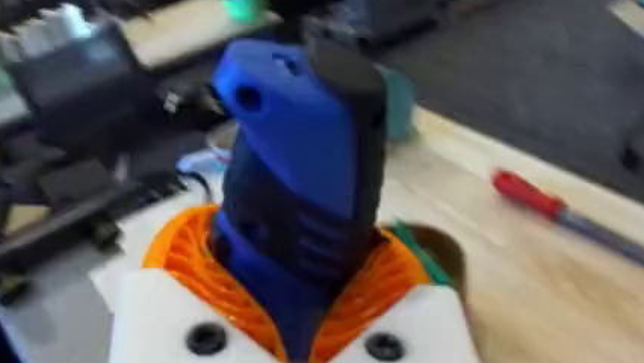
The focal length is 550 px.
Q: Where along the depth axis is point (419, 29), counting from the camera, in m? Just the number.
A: 4.38
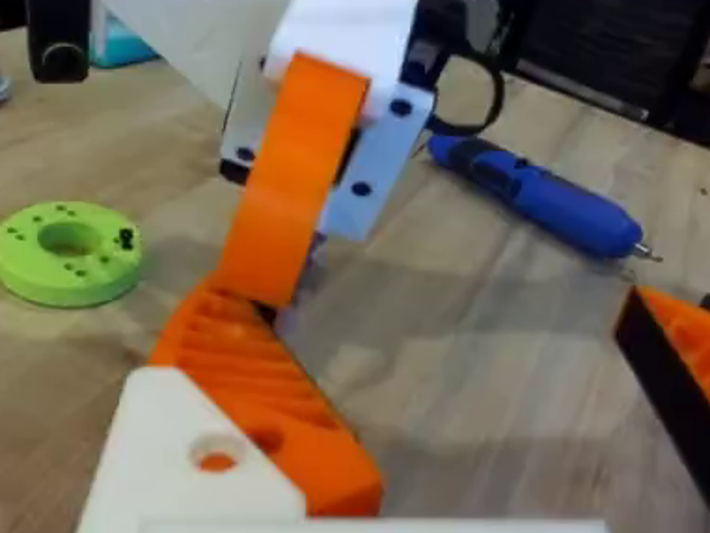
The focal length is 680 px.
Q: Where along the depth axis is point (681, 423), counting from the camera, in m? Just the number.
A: 0.14
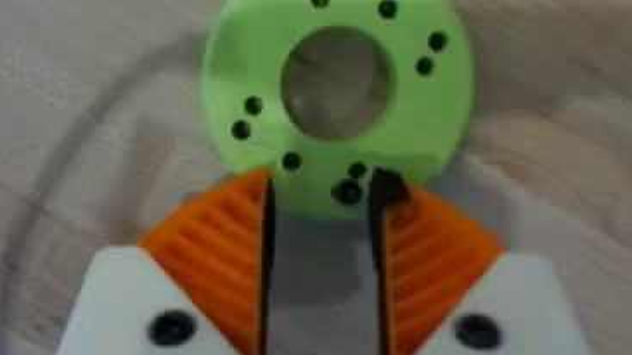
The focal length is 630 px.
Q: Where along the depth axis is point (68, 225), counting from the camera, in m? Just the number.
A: 0.22
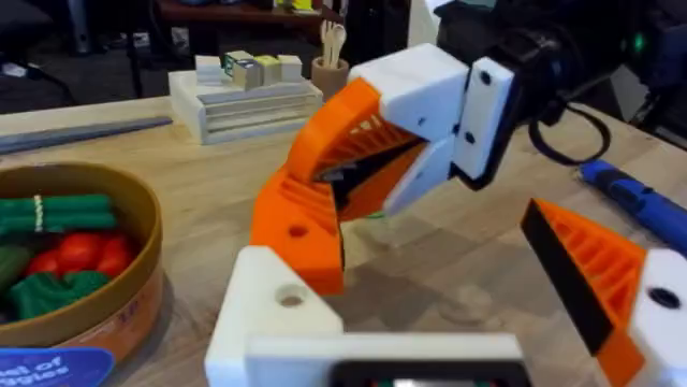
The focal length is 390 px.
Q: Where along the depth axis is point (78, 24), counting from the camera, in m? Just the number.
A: 2.55
